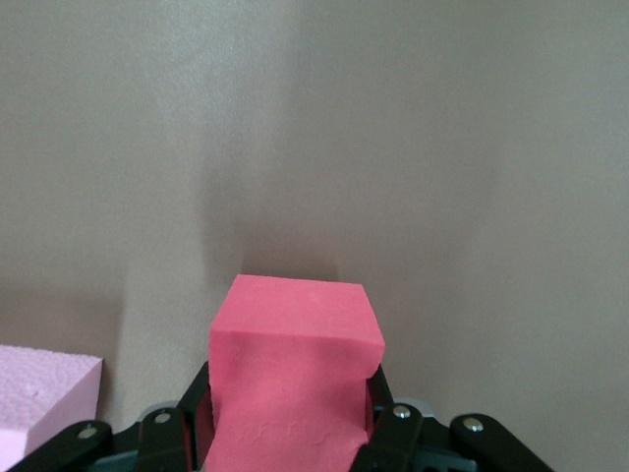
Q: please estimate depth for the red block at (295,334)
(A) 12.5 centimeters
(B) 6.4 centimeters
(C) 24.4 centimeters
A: (A)
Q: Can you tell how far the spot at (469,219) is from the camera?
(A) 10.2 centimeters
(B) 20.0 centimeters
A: (B)
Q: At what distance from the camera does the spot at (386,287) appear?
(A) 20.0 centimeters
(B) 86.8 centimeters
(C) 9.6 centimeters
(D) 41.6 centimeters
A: (A)
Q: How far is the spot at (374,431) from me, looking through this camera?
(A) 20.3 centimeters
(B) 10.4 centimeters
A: (B)
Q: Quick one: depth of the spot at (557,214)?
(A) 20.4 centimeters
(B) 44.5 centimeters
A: (A)
